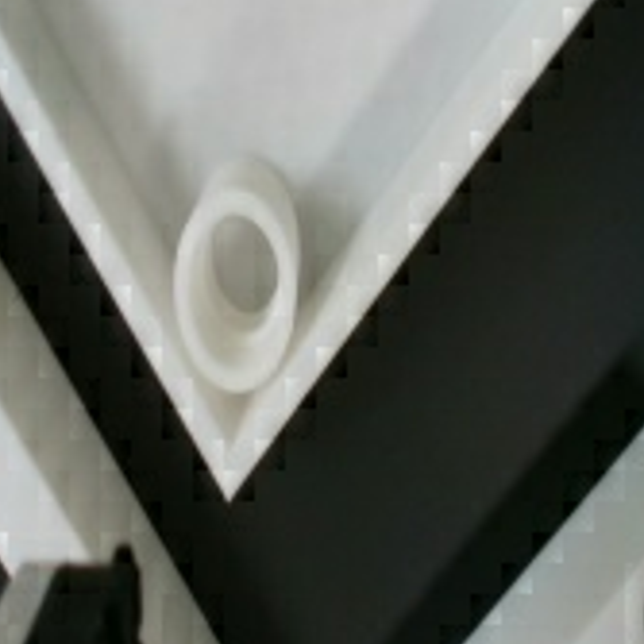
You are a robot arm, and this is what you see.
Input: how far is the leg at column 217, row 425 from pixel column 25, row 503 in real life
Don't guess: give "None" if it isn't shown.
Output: None
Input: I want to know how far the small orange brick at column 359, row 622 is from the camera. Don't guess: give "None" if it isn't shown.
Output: None
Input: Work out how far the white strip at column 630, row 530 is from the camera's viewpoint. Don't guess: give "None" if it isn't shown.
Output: Approximately 18.8 centimetres
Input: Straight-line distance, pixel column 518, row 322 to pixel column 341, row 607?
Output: Approximately 8.2 centimetres
